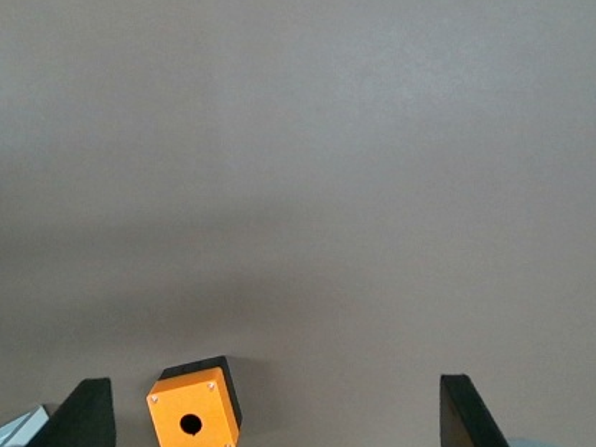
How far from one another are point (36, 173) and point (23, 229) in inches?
2.47

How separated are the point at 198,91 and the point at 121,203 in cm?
14.5

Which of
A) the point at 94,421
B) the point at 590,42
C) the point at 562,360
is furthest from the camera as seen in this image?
the point at 562,360

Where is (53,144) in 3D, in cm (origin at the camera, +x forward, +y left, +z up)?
(58.6, 25.7, 8.4)

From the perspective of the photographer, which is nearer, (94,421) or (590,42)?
(94,421)

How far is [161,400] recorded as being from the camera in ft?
1.852

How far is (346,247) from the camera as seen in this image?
1.955 feet

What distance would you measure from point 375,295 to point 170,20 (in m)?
0.359

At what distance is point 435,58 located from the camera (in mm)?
558

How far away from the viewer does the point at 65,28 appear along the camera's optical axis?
22.19 inches

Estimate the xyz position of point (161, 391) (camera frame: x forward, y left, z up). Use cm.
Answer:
(56.4, 13.4, -16.5)

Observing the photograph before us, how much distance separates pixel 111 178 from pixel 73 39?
14.9 cm

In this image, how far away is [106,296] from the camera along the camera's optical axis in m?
0.614

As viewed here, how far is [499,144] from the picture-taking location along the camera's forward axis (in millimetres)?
571

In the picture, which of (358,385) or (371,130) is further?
(358,385)

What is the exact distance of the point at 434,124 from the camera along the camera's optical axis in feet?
1.870

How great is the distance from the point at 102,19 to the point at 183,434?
42.9cm

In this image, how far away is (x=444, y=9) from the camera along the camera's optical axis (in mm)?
549

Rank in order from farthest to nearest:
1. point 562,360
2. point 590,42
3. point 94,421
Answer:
point 562,360 → point 590,42 → point 94,421

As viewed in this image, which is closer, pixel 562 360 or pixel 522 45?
pixel 522 45

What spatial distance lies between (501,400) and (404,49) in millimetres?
396

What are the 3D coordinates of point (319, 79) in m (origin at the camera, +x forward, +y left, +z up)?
(0.565, -0.022, 0.149)

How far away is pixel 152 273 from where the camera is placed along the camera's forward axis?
608 millimetres
